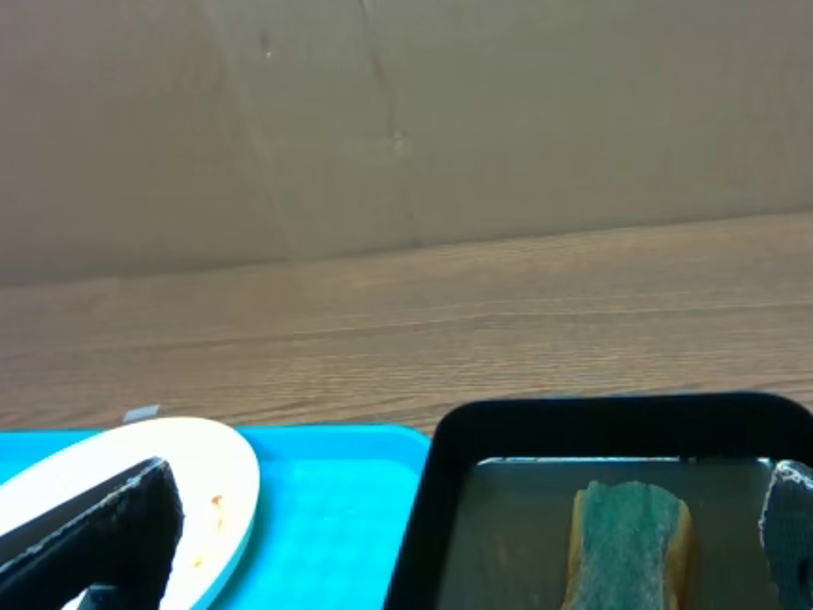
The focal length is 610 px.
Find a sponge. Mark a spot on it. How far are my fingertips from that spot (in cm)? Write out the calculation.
Where the fingertips would meet: at (467, 493), depth ≈ 9.5 cm
Sponge: at (631, 524), depth ≈ 26.4 cm
Ahead = object depth - fingertip depth = 26.4 - 9.5 = 16.9 cm
Right of the fingertips ≈ 7.1 cm
Down from the fingertips ≈ 7.6 cm
Straight-line distance = √(ahead² + right² + down²) = √(16.9² + 7.1² + 7.6²) = 19.8 cm
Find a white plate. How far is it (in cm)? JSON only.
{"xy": [207, 456], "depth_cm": 37.1}
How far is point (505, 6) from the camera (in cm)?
53.2
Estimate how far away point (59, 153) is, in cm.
67.3
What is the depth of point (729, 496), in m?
0.302
